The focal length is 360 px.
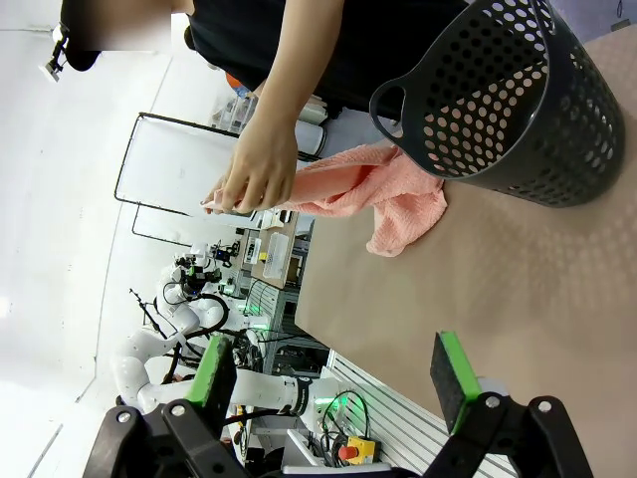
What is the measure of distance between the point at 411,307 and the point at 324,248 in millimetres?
544

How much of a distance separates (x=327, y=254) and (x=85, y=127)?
11.591 ft

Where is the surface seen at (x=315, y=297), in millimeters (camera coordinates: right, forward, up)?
(-16, 1179, -170)

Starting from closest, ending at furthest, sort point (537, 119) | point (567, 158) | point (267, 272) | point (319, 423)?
point (537, 119), point (567, 158), point (319, 423), point (267, 272)

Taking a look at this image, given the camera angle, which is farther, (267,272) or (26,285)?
(26,285)

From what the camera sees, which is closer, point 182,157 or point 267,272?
point 267,272

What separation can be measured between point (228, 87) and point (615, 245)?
4118 mm

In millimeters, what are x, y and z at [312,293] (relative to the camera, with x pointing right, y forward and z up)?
(-26, 1212, -161)

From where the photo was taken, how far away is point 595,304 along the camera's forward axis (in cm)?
33.2

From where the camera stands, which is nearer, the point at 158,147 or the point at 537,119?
the point at 537,119

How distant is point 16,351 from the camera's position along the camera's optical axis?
117.02 inches

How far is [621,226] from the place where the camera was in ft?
1.035

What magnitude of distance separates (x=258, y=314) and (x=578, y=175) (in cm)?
240.2

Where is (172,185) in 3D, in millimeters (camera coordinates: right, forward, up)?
(-1559, 3586, 632)

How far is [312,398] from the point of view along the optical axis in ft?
3.574

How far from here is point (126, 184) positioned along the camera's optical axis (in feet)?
11.163

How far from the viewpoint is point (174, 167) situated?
140.80 inches

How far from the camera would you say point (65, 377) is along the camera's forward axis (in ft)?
10.633

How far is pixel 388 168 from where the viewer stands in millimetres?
752

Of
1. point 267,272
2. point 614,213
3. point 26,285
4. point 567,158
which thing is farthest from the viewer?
point 26,285

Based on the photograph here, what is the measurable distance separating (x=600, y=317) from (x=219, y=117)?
4.013m

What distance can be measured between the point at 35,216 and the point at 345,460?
393.9 cm

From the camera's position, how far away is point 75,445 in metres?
2.535
